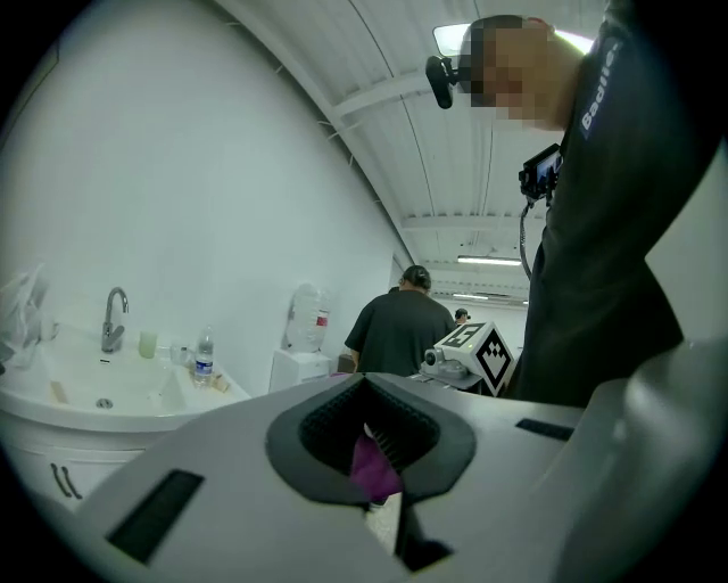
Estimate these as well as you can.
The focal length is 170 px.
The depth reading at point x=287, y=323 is 1.15 m.
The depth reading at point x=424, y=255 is 3.99 m.
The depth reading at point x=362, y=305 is 2.12 m.
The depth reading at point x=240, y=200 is 0.77 m.
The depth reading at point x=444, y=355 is 0.20 m.
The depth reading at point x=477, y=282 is 4.35 m.
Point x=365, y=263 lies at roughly 2.14 m from the camera.
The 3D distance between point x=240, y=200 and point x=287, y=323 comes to 0.84 m.
